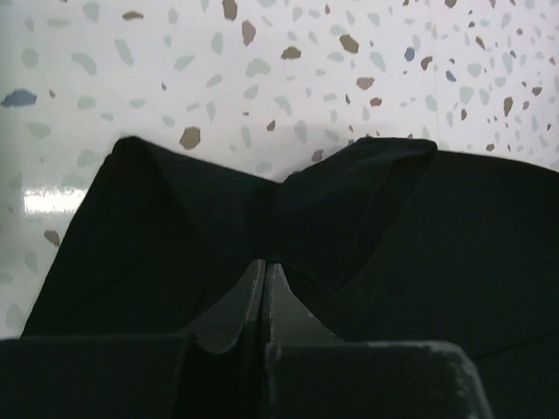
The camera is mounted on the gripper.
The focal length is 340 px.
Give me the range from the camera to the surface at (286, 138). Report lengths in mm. 288
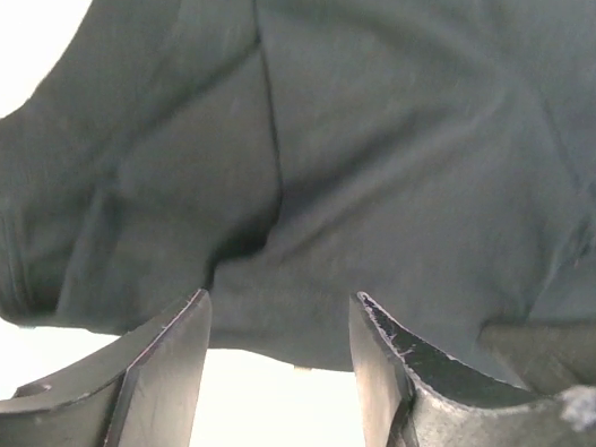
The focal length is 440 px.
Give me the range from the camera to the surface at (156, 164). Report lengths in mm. 183
